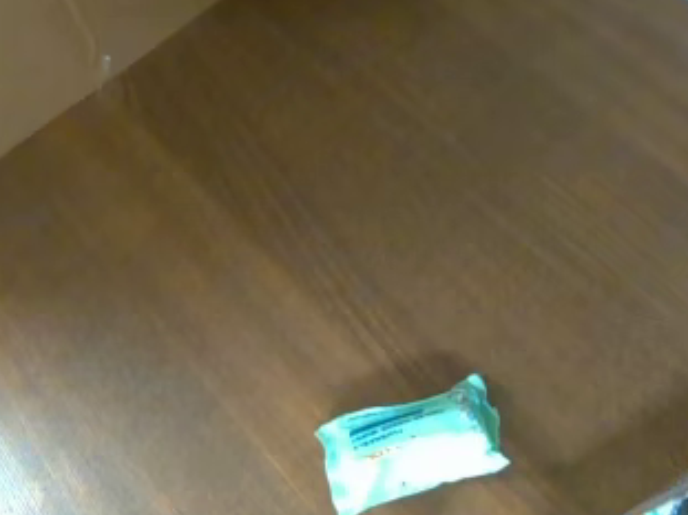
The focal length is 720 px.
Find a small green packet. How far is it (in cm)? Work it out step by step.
Location: (405, 449)
Endpoints: (328, 473), (499, 418)
Size in the image = √((499 - 328)² + (473 - 418)²) = 180 px
Physical size ≈ 11.5 cm
Depth = focal length · physical size / size in the image = 720 · 11.5 / 180 = 46.0 cm
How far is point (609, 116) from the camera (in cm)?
58.0
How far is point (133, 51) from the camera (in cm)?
64.6
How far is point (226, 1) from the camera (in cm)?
67.3
